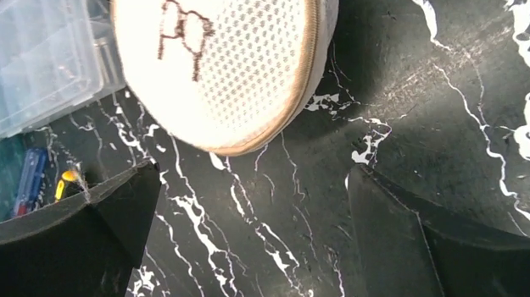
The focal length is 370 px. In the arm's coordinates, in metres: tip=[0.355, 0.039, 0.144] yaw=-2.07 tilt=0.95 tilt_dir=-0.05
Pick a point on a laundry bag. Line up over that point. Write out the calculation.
Laundry bag: pixel (224, 30)
Going straight down, the gripper lands at: (351, 143)
Offset right in the picture ≈ -0.034 m
Offset up in the picture ≈ 0.065 m
Picture right, in the arm's axes = (cos(yaw), sin(yaw)) = (cos(-2.07), sin(-2.07)) = (-0.479, -0.878)
Picture up, in the arm's axes = (-sin(yaw), cos(yaw)) = (0.878, -0.479)
Move = offset right · picture right + offset up · picture up = -0.034 · (-0.479, -0.878) + 0.065 · (0.878, -0.479) = (0.073, -0.001) m
New position = tip + move = (0.355, 0.039) + (0.073, -0.001) = (0.428, 0.038) m
Length of the move = √(0.073² + (-0.001)²) = 0.073 m
Lined up before the move (within 0.02 m)? 0.073 ≥ 0.02, so no
